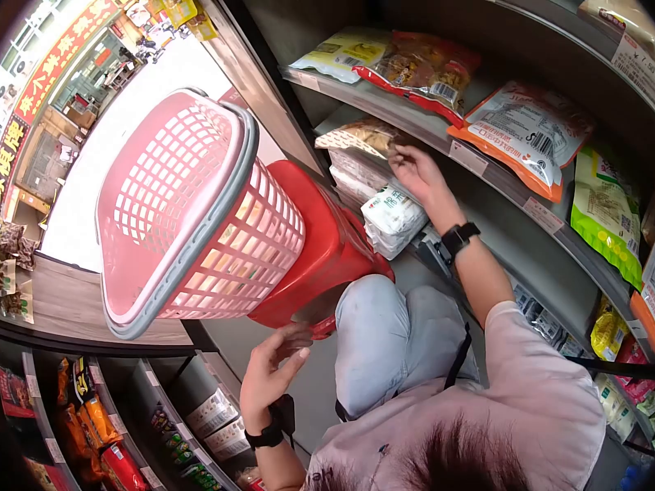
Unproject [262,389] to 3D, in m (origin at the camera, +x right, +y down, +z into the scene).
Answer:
(-0.081, 0.175, 0.264)

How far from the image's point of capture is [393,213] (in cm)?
53.5

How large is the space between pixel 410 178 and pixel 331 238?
6.61 inches

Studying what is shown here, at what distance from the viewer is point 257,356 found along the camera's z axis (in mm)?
283

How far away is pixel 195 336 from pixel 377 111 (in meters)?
1.035

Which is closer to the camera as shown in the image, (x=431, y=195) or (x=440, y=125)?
(x=440, y=125)

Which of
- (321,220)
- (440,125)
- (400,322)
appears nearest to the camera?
(440,125)

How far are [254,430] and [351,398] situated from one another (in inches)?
10.12

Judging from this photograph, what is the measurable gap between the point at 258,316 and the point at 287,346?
17.7cm

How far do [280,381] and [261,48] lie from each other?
560 millimetres

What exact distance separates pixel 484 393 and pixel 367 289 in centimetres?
34.2

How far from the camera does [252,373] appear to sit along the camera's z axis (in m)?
0.275

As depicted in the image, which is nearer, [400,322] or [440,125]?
[440,125]

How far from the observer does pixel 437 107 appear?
0.273 metres

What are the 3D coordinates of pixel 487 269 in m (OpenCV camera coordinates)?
(0.224, 0.034, 0.301)

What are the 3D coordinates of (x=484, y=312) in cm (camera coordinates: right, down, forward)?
(22.5, 9.8, 30.4)

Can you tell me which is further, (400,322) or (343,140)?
(400,322)

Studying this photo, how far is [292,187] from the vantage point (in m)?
0.505

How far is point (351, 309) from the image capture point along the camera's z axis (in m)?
0.508

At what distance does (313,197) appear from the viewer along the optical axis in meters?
0.473

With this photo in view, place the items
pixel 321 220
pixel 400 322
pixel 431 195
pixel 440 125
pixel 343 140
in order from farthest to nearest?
pixel 400 322 → pixel 321 220 → pixel 343 140 → pixel 431 195 → pixel 440 125

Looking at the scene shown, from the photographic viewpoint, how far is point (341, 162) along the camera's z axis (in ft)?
2.234

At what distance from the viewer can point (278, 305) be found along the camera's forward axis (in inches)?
19.18
